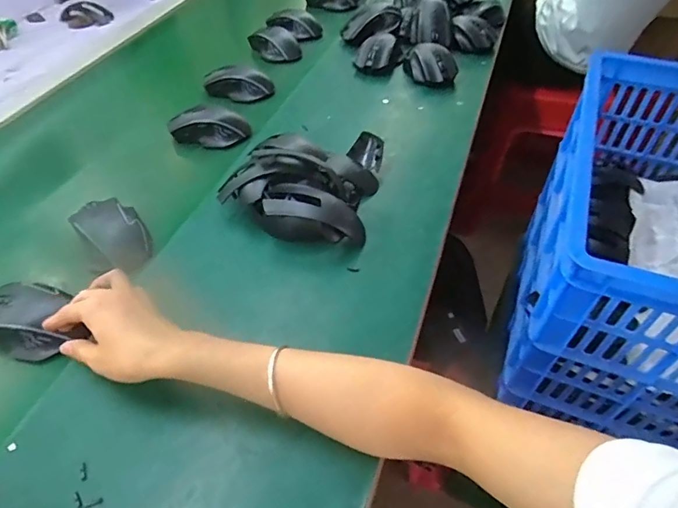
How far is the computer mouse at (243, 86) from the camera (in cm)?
76.2
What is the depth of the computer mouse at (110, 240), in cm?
53.0
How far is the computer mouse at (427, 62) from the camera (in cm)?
78.5
